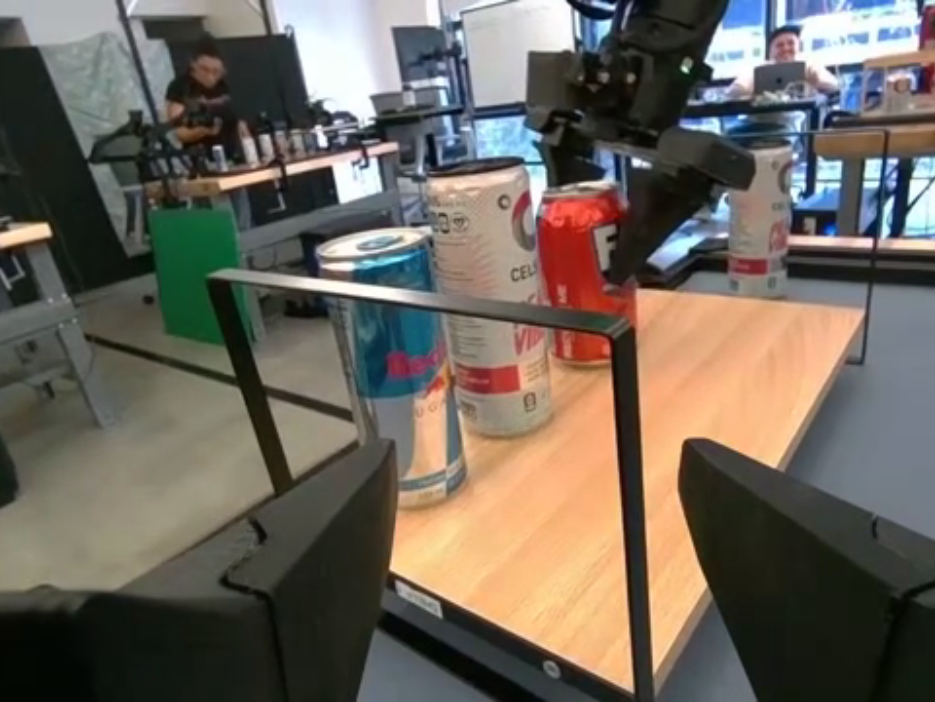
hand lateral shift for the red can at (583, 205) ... 6 cm to the right
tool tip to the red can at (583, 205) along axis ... 34 cm
